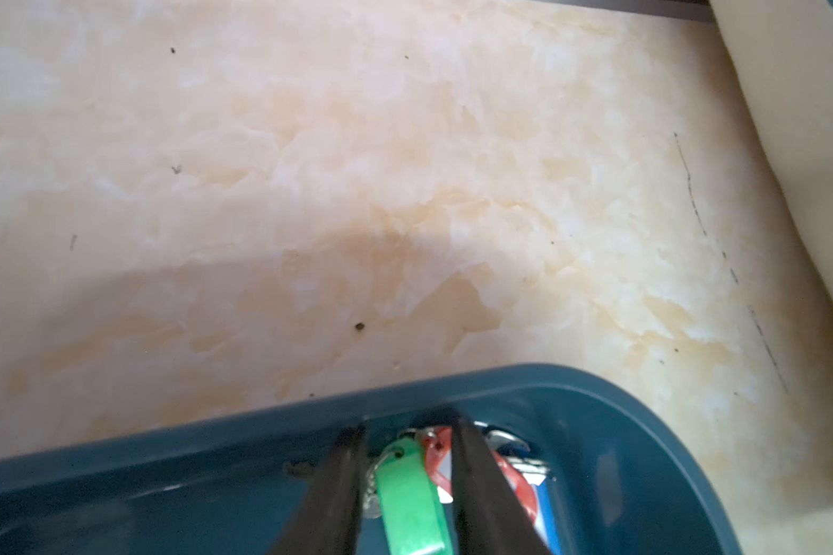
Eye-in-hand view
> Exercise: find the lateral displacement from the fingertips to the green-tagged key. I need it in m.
0.005 m right
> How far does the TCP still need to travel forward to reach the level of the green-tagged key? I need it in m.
0.009 m
